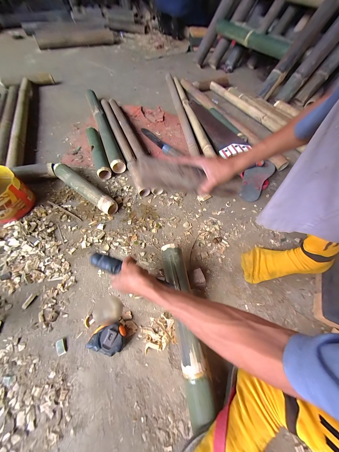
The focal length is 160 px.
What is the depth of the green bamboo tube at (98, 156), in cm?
63.6
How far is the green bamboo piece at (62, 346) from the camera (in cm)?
34.6
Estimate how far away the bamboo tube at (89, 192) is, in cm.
54.3
